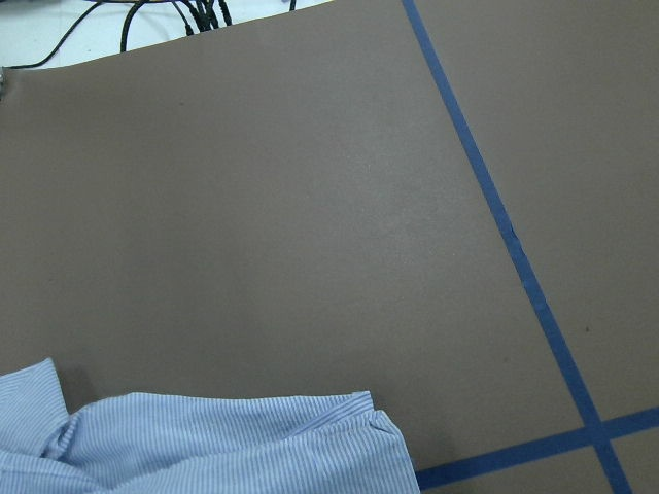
Operator: Who is nearer to the camera, the surface at (214,95) or the surface at (247,417)?
Robot: The surface at (247,417), by the look of it.
Operator: Given the surface at (615,386) and the surface at (515,244), return the one closer to the camera.
Robot: The nearer one is the surface at (615,386).
Operator: Out of the surface at (466,400) and the surface at (370,230), which is closer in?
Robot: Looks like the surface at (466,400).
